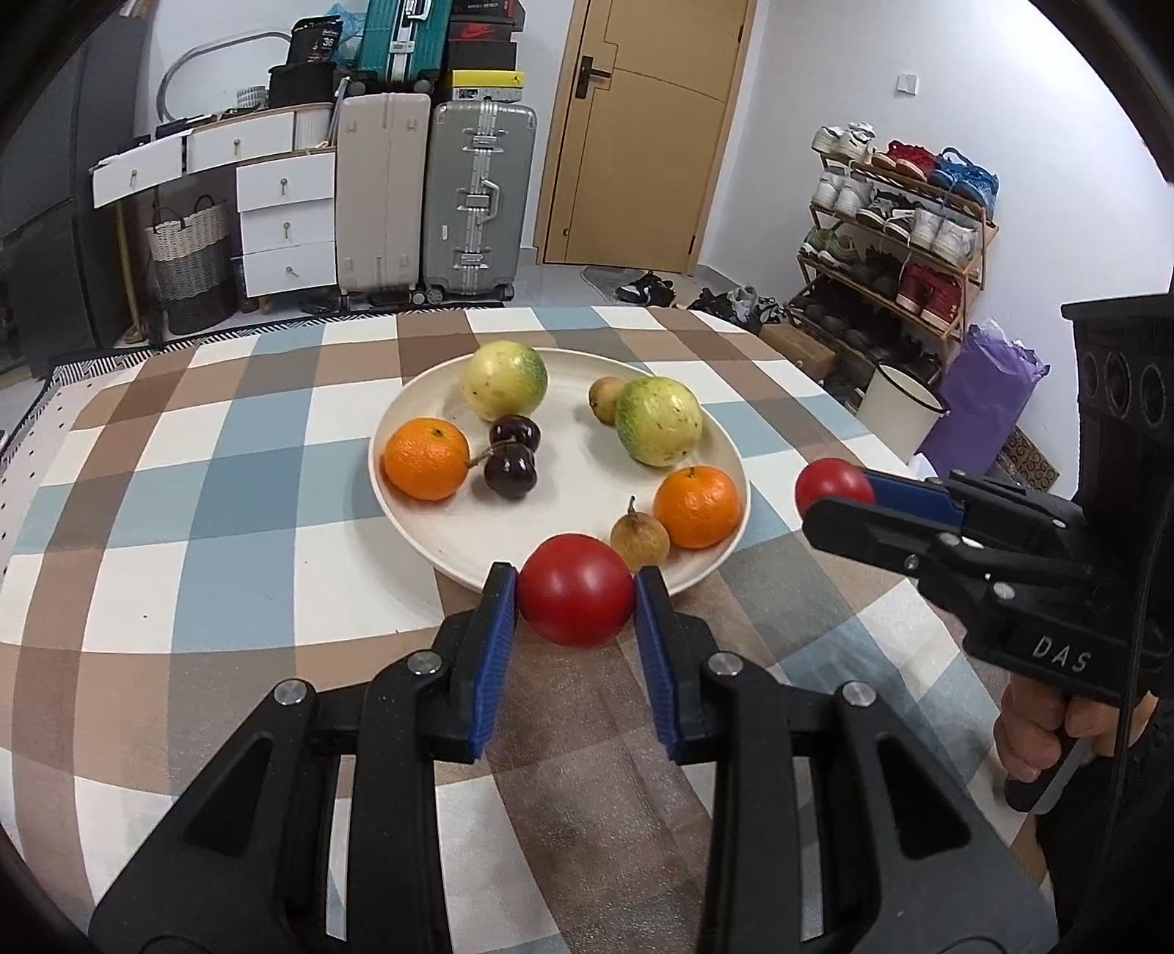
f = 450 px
the way the shoe rack at [907, 183] has to move sideways to be horizontally centred in the shot: left.
Left/right direction to push the shoe rack at [907, 183] to the plate at [588, 478]: left.
Horizontal move in the image needed to bring the shoe rack at [907, 183] to the tomato at [577, 591]: left.
The answer for where the plate at [588, 478] is vertically in the image relative to the shoe rack at [907, 183] is down.
In image terms, the vertical direction the shoe rack at [907, 183] must move to reach the tomato at [577, 591] is down.
